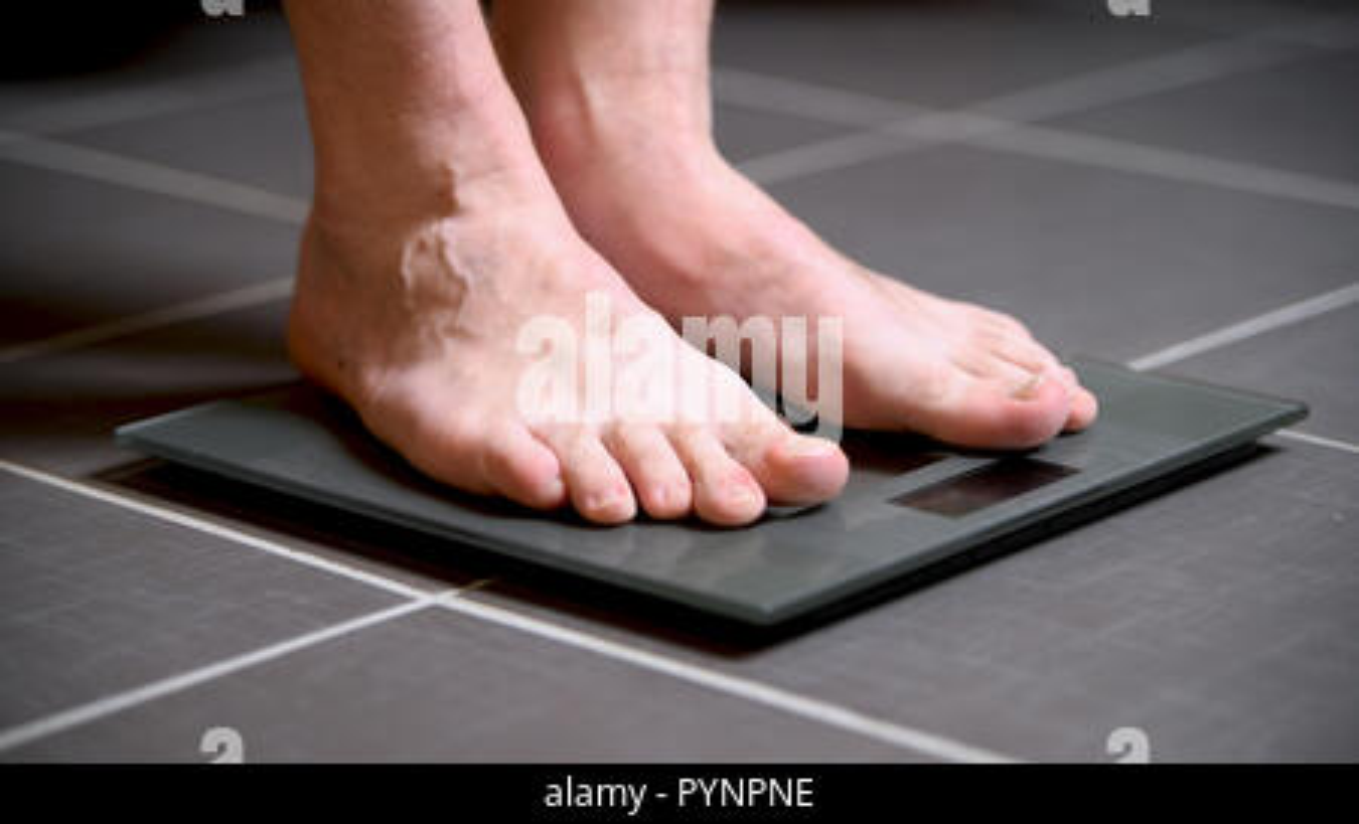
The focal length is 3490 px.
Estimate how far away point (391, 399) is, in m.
1.204
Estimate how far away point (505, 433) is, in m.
1.159
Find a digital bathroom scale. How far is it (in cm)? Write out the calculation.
Location: (753, 559)
Edges: (128, 442), (1297, 415)
Apparent span = sqrt((1297 - 128)^2 + (442 - 415)^2) = 1169 px
Actual span: about 39.0 cm
Distance = focal length * actual span / apparent span = 3490 * 39.0 / 1169 = 116.4 cm
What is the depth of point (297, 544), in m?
1.162
